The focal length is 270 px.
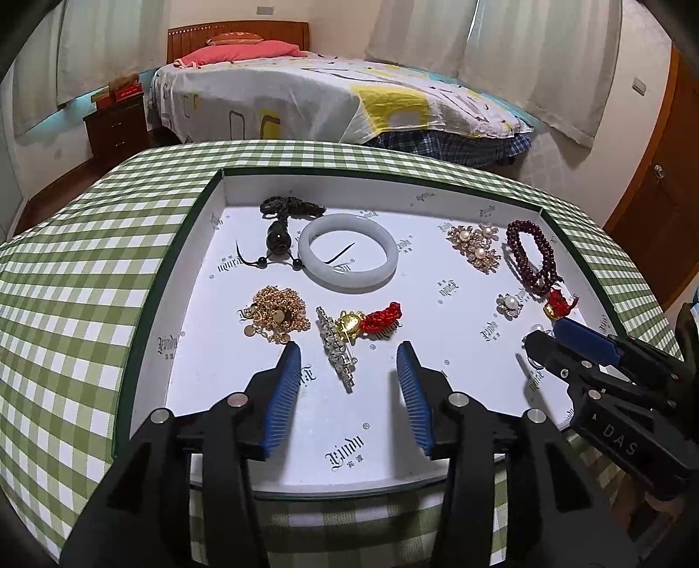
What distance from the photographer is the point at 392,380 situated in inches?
5.18

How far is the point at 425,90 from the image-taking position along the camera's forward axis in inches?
25.21

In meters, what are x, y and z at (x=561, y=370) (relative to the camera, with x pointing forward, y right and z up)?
(0.108, 0.116, -0.049)

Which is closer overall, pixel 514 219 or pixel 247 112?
pixel 514 219

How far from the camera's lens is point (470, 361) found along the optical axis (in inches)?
5.68

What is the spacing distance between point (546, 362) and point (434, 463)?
0.085 metres

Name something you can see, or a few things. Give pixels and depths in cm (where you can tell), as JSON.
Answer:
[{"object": "black pendant", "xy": [279, 236], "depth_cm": 17.1}, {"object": "gold chain", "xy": [275, 313]}, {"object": "silver rhinestone brooch", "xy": [336, 349], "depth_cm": 13.7}, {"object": "red-knot gold charm", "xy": [371, 321], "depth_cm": 14.5}, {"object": "white tray", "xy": [205, 279], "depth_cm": 15.5}, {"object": "white jade bangle", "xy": [347, 256]}]

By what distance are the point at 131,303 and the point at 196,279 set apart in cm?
5.2

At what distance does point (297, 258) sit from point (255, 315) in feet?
0.156

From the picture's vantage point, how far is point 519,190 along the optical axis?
39.3cm

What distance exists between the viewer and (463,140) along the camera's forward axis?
2.195 feet

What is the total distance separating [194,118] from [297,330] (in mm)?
1119

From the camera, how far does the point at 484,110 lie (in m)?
0.896

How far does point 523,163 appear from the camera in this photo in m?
1.303

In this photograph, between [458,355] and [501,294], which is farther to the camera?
[501,294]

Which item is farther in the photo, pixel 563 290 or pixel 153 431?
pixel 563 290

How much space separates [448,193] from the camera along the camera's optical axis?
0.225 meters

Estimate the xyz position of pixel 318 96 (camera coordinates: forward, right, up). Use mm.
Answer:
(394, -56, 330)
